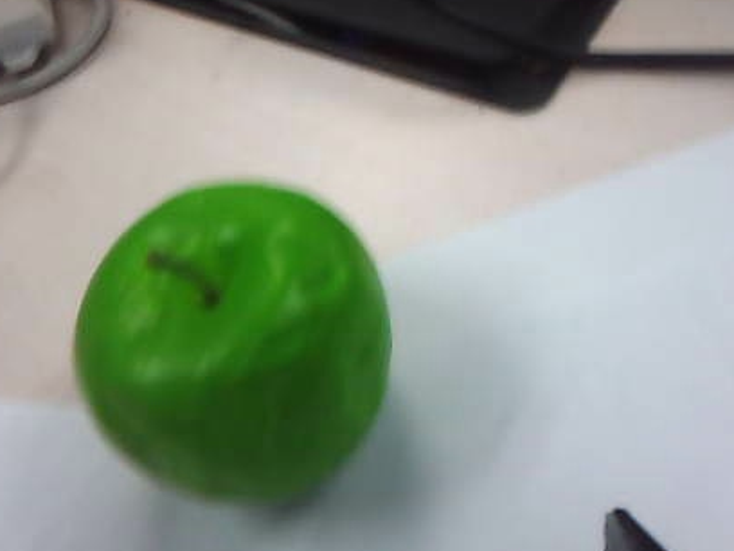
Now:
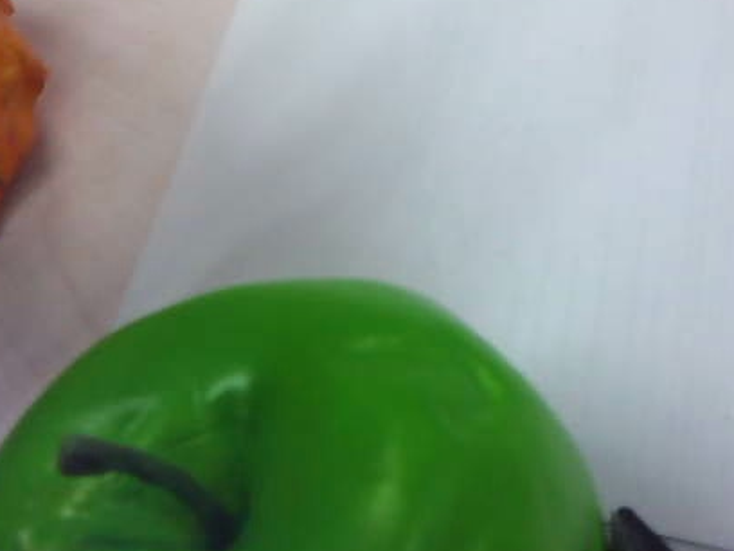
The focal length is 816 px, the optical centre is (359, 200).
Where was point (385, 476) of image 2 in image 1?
moved
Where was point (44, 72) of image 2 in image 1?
out of view
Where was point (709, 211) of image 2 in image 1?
out of view
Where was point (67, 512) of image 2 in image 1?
moved
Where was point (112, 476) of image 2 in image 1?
moved
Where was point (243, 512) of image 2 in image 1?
on the gripper
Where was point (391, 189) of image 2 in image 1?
out of view
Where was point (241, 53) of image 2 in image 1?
out of view
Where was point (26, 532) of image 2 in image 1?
moved
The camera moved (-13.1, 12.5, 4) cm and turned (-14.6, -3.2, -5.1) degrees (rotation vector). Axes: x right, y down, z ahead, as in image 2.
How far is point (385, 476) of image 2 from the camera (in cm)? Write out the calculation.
Match in image 1: it moved, so can't triangulate
Estimated depth ~ 8.2 cm
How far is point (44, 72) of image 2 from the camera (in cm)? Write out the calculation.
Match in image 1: out of view, so can't triangulate
Estimated depth ~ 18.8 cm
